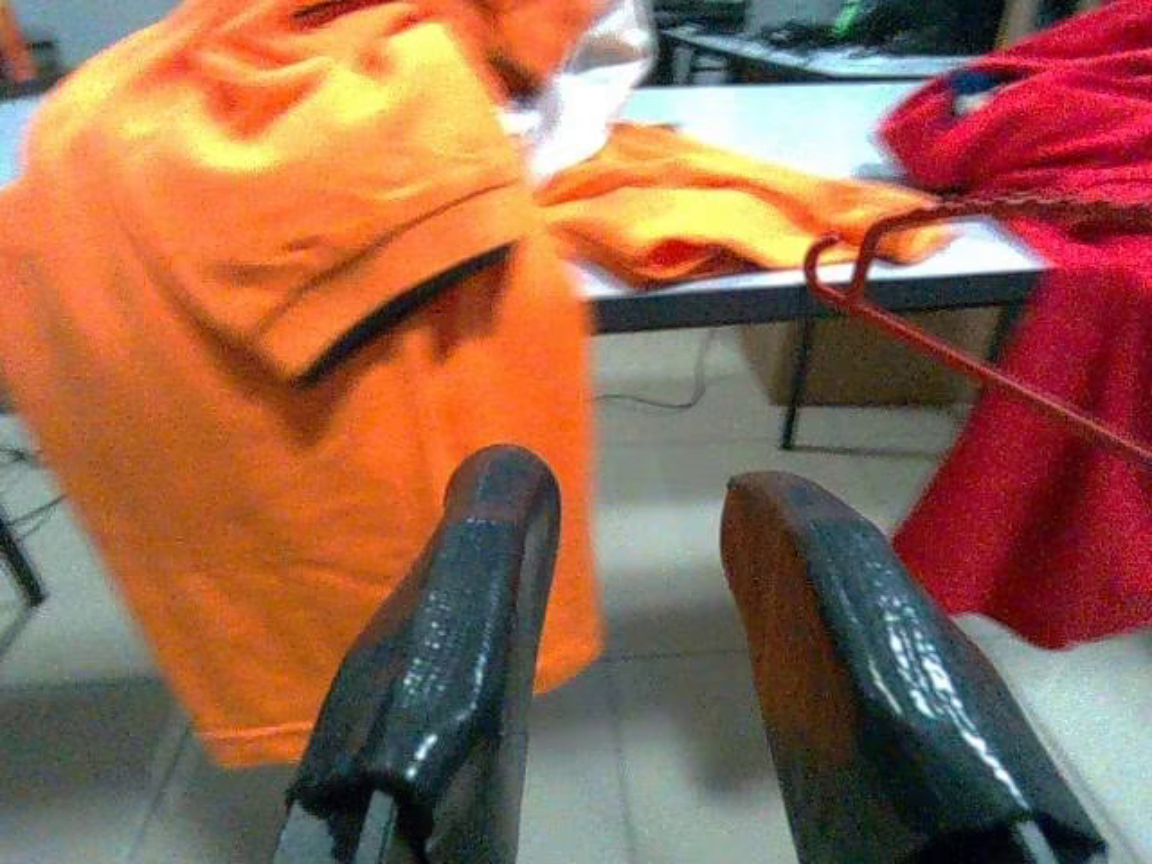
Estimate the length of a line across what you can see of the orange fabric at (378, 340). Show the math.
Actual size: about 22.4 cm
Endpoints: (56, 471), (558, 268)
Size in the image = sqrt((558 - 56)^2 + (471 - 268)^2) = 541 px
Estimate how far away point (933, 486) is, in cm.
44.1
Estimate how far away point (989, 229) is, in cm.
40.4
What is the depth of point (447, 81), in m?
0.276
